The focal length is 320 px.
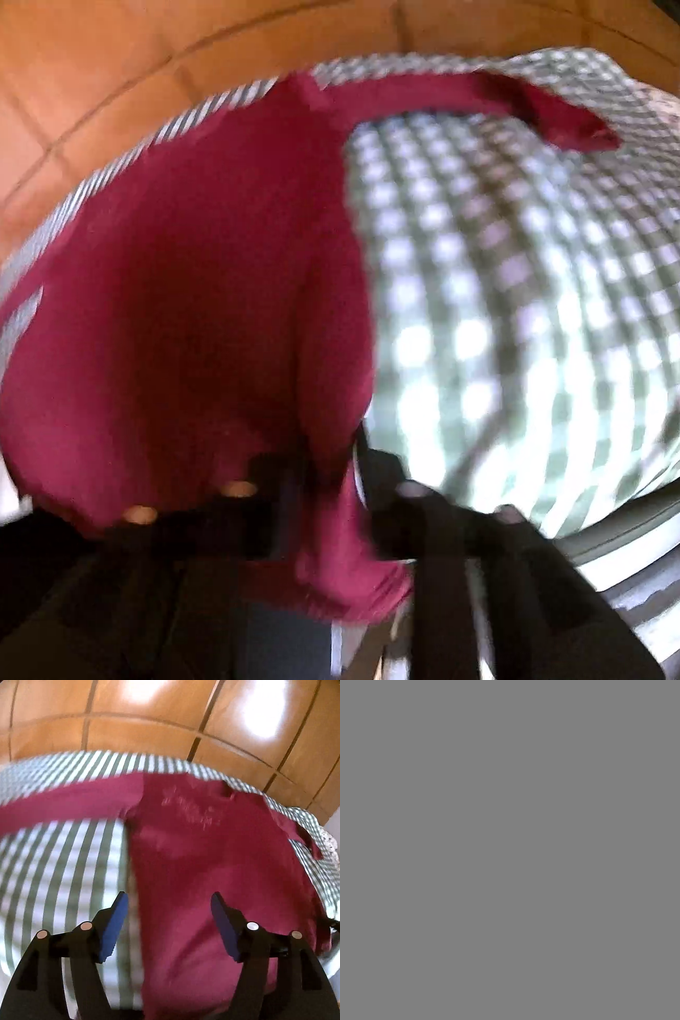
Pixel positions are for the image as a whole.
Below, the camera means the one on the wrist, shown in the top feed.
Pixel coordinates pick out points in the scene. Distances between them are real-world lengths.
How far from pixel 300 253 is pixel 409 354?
0.088 meters

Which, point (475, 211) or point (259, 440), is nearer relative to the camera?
point (259, 440)

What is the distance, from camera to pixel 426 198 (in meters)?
0.192

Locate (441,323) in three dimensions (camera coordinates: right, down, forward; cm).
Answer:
(4.9, -0.8, 14.9)

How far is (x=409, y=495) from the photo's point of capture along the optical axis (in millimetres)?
74

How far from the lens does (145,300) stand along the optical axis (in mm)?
199

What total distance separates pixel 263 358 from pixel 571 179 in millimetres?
273

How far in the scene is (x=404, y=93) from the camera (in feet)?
0.921

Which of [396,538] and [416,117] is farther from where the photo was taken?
[416,117]

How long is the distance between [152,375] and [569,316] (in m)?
0.236

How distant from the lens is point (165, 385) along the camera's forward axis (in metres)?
0.160

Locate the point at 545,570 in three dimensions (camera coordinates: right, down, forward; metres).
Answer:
(0.045, 0.048, 0.044)

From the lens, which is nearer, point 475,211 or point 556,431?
point 556,431

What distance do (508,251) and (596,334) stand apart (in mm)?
69

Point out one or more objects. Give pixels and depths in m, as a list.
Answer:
- checked tablecloth [557,288]: 0.140 m

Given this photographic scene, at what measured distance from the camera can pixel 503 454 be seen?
121 mm

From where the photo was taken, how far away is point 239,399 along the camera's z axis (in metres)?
0.145

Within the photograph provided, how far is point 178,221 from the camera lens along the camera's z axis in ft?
0.767
